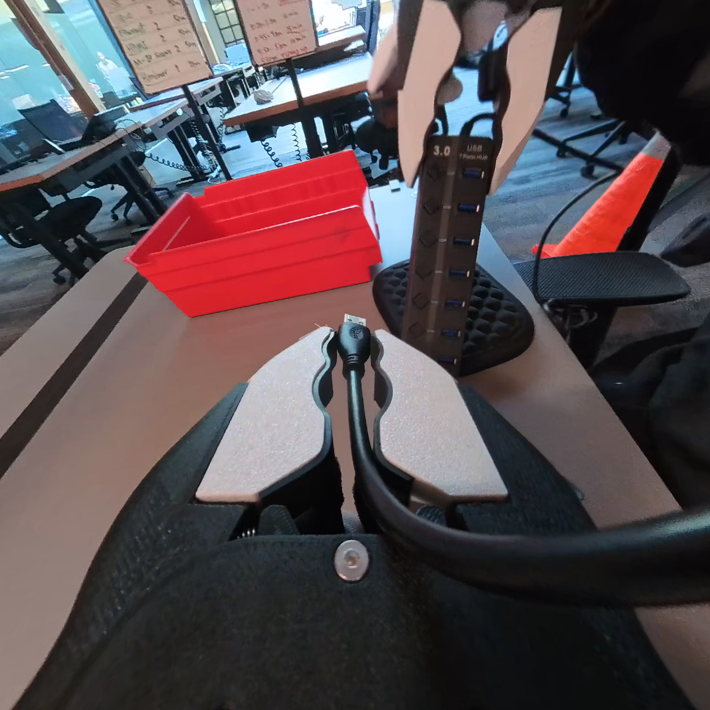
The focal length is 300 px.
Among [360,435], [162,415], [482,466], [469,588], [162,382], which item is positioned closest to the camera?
[469,588]

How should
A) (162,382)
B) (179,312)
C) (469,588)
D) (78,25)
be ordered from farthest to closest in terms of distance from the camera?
(78,25) > (179,312) > (162,382) > (469,588)

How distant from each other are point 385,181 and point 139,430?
2308 mm

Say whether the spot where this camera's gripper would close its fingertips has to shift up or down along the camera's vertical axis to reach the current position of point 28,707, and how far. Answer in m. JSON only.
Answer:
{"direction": "down", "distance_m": 0.056}

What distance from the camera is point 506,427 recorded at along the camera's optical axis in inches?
3.09

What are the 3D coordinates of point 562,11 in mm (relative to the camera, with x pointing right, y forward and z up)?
(114, 164, 189)

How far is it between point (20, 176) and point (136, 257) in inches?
86.43

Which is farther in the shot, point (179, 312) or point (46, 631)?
point (179, 312)

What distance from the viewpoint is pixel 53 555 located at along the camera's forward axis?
0.778ft

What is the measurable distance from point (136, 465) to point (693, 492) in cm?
44.4

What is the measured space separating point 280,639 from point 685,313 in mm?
1632

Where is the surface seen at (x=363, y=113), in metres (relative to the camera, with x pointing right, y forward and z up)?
(0.070, 2.391, 1.937)

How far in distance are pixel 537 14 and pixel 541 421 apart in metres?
0.251

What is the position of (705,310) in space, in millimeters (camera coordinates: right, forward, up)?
(1273, 1081, 160)

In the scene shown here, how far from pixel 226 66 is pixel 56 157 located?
4.248m

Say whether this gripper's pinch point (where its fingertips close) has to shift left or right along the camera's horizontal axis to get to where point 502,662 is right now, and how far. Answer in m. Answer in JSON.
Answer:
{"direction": "right", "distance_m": 0.020}

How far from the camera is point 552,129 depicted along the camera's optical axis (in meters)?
2.428

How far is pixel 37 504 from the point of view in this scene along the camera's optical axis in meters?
0.271

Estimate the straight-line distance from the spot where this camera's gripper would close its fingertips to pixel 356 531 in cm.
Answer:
14.4

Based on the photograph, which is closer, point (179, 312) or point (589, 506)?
point (589, 506)

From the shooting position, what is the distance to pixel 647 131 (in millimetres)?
1834

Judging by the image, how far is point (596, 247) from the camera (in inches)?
44.25

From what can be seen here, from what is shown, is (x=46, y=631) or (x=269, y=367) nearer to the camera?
(x=269, y=367)

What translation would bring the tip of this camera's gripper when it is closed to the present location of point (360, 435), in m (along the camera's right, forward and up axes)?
(0.002, -0.054, -0.034)

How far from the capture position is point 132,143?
2205 mm

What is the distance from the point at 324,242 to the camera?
0.338 meters

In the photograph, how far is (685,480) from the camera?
0.700 feet
